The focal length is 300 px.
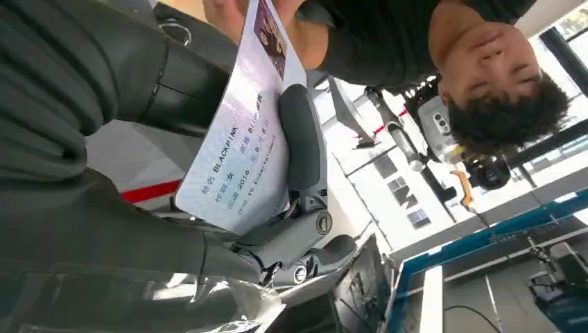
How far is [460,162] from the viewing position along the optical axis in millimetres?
1648

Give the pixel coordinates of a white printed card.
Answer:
[243,145]

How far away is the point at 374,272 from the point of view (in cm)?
330.4

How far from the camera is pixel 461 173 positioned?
160.0 cm
